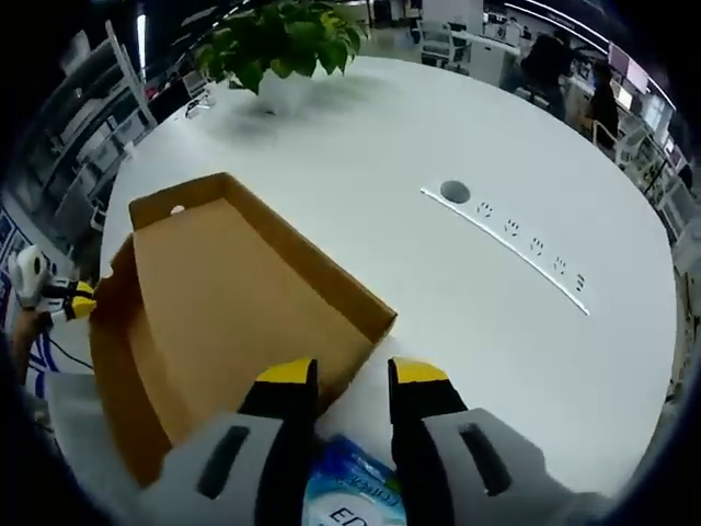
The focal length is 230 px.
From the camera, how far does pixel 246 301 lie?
184mm

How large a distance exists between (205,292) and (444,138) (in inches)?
15.75

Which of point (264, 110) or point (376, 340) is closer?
point (376, 340)

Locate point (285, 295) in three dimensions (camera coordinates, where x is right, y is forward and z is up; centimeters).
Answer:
(-6.0, 20.2, -3.3)

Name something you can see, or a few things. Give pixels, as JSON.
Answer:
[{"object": "blue-and-white soft packet", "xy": [355, 498]}]

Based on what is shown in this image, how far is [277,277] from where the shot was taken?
0.215m

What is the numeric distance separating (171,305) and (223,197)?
7.65 inches

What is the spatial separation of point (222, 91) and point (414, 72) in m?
0.936

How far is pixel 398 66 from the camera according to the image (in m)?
0.581

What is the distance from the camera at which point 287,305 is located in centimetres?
19.4

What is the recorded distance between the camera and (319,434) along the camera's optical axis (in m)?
0.159

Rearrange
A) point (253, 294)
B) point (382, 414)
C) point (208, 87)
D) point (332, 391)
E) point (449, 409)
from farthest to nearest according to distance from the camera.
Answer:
1. point (208, 87)
2. point (253, 294)
3. point (382, 414)
4. point (332, 391)
5. point (449, 409)

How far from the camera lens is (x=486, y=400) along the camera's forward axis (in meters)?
0.153

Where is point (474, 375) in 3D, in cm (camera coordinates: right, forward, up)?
(11.1, 16.7, -10.5)

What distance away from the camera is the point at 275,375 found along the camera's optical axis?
85 millimetres

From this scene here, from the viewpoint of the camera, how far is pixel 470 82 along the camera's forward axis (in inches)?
18.94

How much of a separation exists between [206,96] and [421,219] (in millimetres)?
1061

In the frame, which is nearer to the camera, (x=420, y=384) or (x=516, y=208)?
(x=420, y=384)
